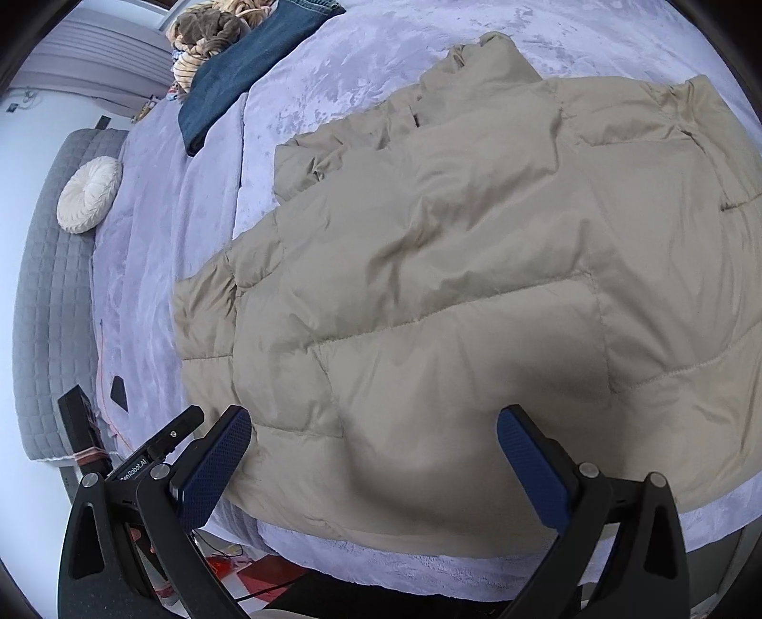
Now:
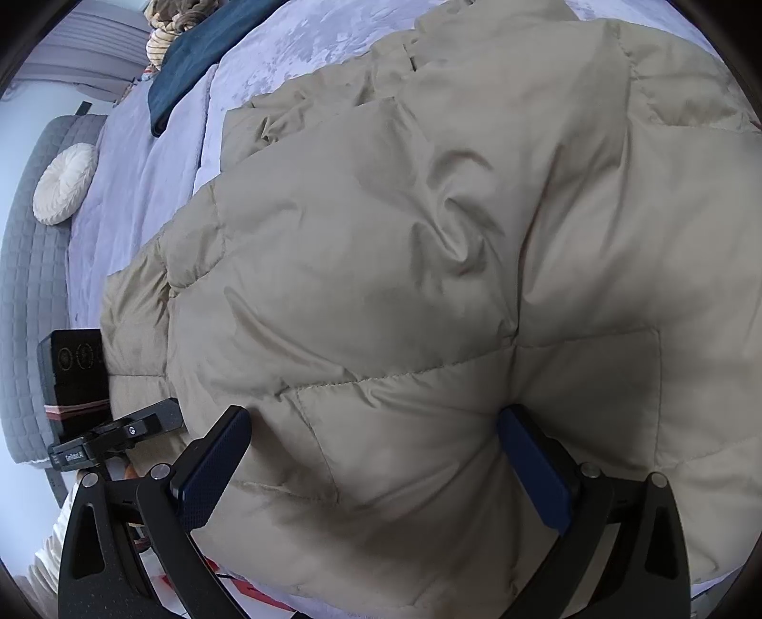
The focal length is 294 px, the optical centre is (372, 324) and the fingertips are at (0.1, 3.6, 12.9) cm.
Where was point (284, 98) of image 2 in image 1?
[321, 139]
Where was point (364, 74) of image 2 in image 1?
[381, 126]
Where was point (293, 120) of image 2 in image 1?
[334, 161]
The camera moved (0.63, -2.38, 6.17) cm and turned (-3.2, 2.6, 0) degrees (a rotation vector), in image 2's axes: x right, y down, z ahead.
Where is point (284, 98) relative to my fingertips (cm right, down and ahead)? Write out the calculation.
Match in image 1: (321, 139)
Lens distortion: too large to triangulate
Estimated depth ~ 14.6 cm
Right of the camera ~ -5.8 cm
Down from the camera ~ -15.0 cm
Offset = (right, down, depth) - fingertips = (-5.8, -15.0, 14.6) - (0.1, 3.6, 12.9) = (-5.9, -18.6, 1.7) cm
Would closing now pinch that exact spot? no
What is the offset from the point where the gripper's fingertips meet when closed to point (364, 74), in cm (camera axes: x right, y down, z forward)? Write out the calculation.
Match in image 1: (381, 126)
Lens distortion: too large to triangulate
Estimated depth ~ 11.9 cm
Right of the camera ~ -0.4 cm
Down from the camera ~ -13.9 cm
Offset = (right, down, depth) - fingertips = (-0.4, -13.9, 11.9) - (0.1, 3.6, 12.9) = (-0.5, -17.5, -1.0) cm
Would closing now pinch that exact spot? no
